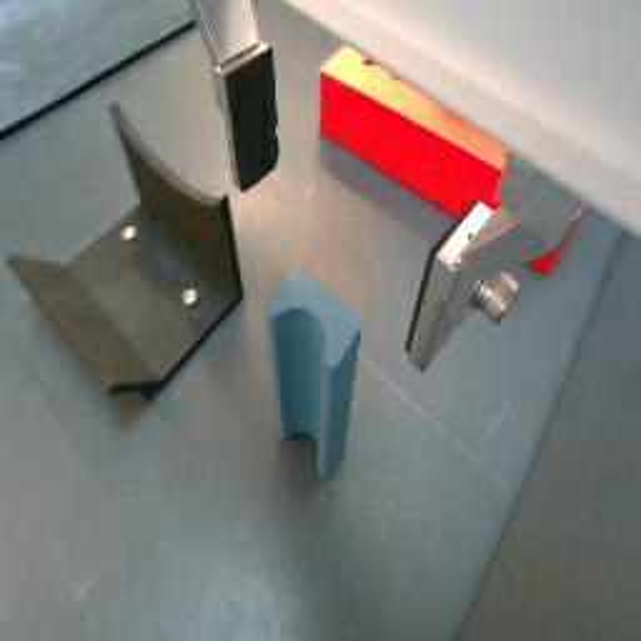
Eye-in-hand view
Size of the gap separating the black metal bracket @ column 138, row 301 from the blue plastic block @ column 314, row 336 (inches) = 3.0 in
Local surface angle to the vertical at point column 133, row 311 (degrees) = 89 degrees
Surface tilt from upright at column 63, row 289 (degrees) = 39 degrees
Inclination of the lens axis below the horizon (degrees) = 54 degrees
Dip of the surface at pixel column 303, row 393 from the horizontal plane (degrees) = 90 degrees
